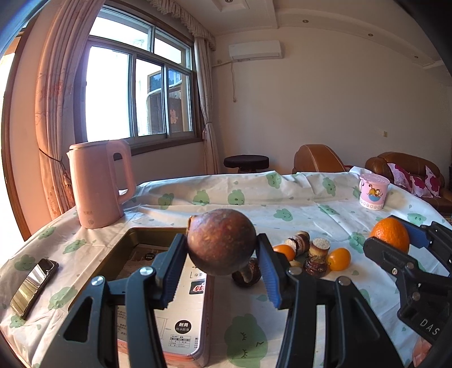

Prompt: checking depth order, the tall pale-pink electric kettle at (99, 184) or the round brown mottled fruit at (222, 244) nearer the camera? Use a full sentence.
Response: Weighing the tall pale-pink electric kettle at (99, 184) against the round brown mottled fruit at (222, 244) for camera distance, the nearer is the round brown mottled fruit.

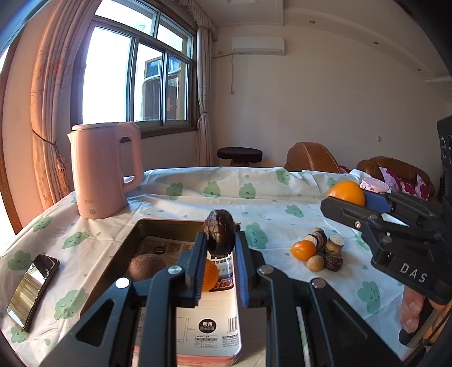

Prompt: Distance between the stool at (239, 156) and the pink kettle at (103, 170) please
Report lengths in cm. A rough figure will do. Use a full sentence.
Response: The segment joining the stool at (239, 156) and the pink kettle at (103, 170) has a length of 187 centimeters.

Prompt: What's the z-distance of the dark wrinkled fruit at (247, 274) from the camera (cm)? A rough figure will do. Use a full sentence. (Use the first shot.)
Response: Along the camera's viewing axis, the dark wrinkled fruit at (247, 274) is 12 centimeters out.

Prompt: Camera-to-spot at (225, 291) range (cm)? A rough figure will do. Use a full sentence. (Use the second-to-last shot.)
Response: In camera coordinates, the spot at (225, 291) has a depth of 20 centimeters.

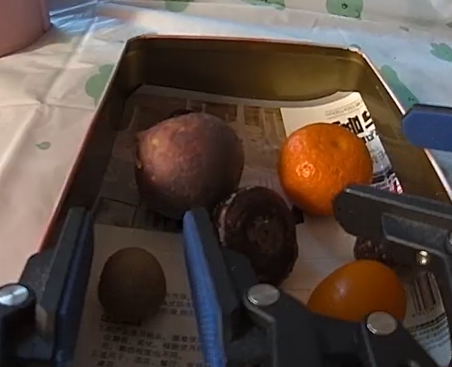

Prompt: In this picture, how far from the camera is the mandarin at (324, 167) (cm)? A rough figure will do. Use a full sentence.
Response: The mandarin at (324, 167) has a depth from the camera of 17 centimeters.

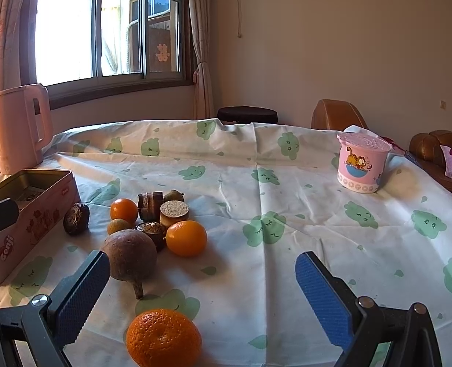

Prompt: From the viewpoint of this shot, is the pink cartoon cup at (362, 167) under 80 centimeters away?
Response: yes

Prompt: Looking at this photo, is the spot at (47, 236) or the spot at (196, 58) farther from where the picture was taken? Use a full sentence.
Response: Of the spot at (47, 236) and the spot at (196, 58), the one with the larger depth is the spot at (196, 58).

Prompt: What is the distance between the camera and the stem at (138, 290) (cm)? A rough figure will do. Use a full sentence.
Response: Seen from the camera, the stem at (138, 290) lies at a depth of 16 centimeters.

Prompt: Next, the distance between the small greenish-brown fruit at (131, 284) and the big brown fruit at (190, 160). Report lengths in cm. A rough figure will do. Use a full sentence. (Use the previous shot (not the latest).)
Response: The vector from the small greenish-brown fruit at (131, 284) to the big brown fruit at (190, 160) has a length of 5 centimeters.

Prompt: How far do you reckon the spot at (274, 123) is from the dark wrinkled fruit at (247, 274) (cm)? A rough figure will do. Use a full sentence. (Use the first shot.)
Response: The segment joining the spot at (274, 123) and the dark wrinkled fruit at (247, 274) has a length of 255 centimeters.

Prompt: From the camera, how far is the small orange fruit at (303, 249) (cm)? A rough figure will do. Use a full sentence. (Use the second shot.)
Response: Relative to the camera, the small orange fruit at (303, 249) sits at a depth of 23 centimeters.

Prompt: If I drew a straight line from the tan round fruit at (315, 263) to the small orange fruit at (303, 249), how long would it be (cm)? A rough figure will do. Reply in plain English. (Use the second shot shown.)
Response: Straight-line distance, the tan round fruit at (315, 263) to the small orange fruit at (303, 249): 3 centimeters.

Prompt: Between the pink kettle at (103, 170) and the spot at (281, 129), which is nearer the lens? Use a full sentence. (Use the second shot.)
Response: Looking at the spot at (281, 129) and the pink kettle at (103, 170), what sits nearer the lens is the pink kettle at (103, 170).

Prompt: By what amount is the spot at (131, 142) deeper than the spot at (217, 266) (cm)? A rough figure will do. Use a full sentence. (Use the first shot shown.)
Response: From the camera, the spot at (131, 142) is more distant than the spot at (217, 266) by 122 centimeters.

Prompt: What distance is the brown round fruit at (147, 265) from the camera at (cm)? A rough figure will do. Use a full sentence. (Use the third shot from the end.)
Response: The distance between the lens and the brown round fruit at (147, 265) is 17 centimeters.

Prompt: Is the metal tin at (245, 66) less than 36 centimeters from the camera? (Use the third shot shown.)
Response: yes

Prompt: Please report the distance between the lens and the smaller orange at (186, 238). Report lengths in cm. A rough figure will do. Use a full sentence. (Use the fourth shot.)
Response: Relative to the camera, the smaller orange at (186, 238) sits at a depth of 20 centimeters.

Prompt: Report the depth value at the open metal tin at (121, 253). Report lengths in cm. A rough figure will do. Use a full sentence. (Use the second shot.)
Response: The range from the camera to the open metal tin at (121, 253) is 19 centimeters.

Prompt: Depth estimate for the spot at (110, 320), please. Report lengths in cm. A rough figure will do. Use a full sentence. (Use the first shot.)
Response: The spot at (110, 320) sits 5 centimeters from the camera.

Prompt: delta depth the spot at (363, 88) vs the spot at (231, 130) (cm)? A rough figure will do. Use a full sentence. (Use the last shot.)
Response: The spot at (363, 88) is more remote from the camera than the spot at (231, 130) by 145 centimeters.

